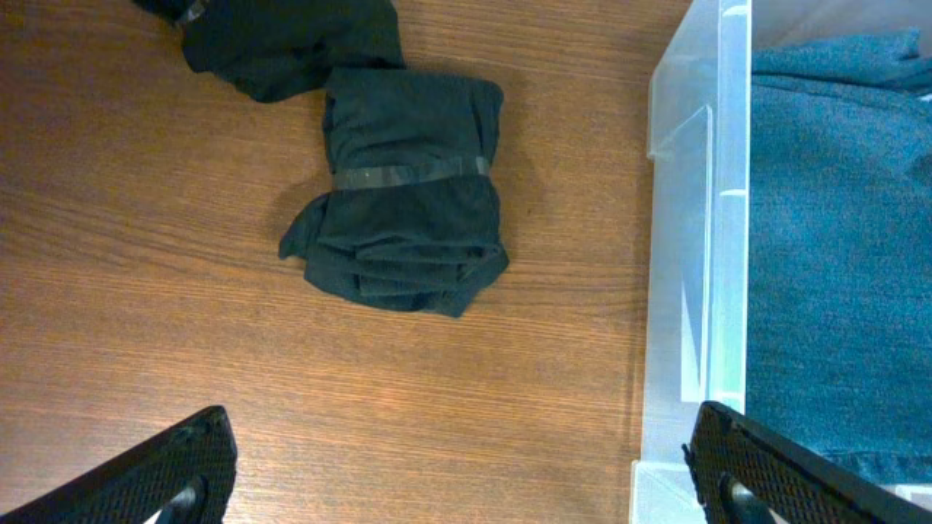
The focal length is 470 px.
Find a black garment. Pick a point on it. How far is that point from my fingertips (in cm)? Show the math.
Where the fingertips would meet: pixel (462, 430), depth ≈ 9.5 cm
Black garment: pixel (393, 237), depth ≈ 28.5 cm
Forward = object depth - fingertip depth = 28.5 - 9.5 = 19.0 cm
Right of the fingertips ≈ -4.3 cm
Down from the fingertips ≈ -4.9 cm
Total distance = √(forward² + right² + down²) = √(19.0² + (-4.3)² + (-4.9)²) = 20.1 cm
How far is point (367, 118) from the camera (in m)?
0.298
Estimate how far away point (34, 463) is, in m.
0.309
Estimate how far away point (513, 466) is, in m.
0.310
